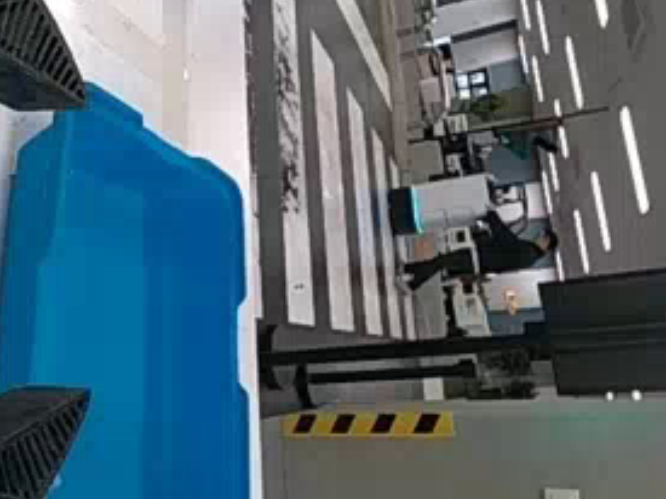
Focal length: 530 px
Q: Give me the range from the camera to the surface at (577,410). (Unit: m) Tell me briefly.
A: Depth: 2.24 m.
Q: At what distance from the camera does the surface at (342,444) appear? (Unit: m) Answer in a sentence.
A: It's roughly 2.43 m from the lens.
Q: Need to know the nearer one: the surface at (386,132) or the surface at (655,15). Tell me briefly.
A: Going with the surface at (655,15).
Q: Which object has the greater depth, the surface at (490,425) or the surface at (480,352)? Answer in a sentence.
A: I think the surface at (490,425).
